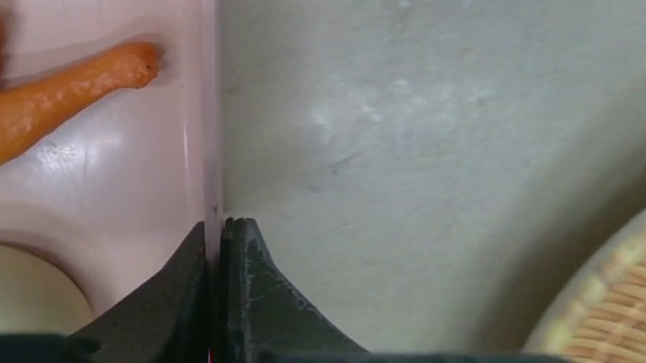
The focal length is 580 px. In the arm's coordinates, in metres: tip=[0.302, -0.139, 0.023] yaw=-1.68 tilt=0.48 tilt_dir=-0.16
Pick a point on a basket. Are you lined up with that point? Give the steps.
Basket: at (635, 321)
Going straight down, the gripper lands at: (228, 208)
Gap right in the picture ~ 0.116 m
Gap up in the picture ~ -0.034 m
Picture right, in the arm's axes = (cos(yaw), sin(yaw)) = (cos(-1.68), sin(-1.68)) = (-0.109, -0.994)
Picture up, in the arm's axes = (-sin(yaw), cos(yaw)) = (0.994, -0.109)
Move = gap right * picture right + gap up * picture up = 0.116 * (-0.109, -0.994) + (-0.034) * (0.994, -0.109) = (-0.046, -0.112) m
Target = tip + move = (0.302, -0.139) + (-0.046, -0.112) = (0.256, -0.251) m
Distance to move = sqrt((-0.046)**2 + (-0.112)**2) = 0.121 m
Lined up (within 0.02 m)? 0.121 >= 0.02, so no
